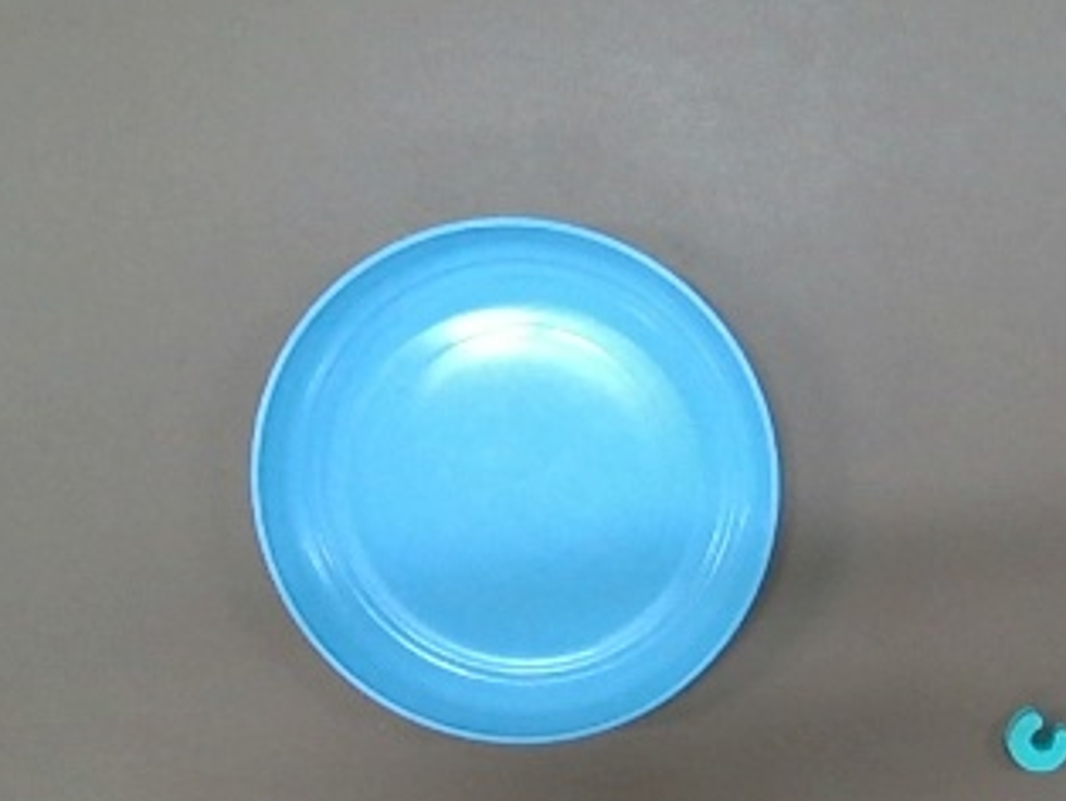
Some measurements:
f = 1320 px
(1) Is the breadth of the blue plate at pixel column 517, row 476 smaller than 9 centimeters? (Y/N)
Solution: N.
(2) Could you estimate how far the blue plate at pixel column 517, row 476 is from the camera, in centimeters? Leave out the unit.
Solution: 50.6
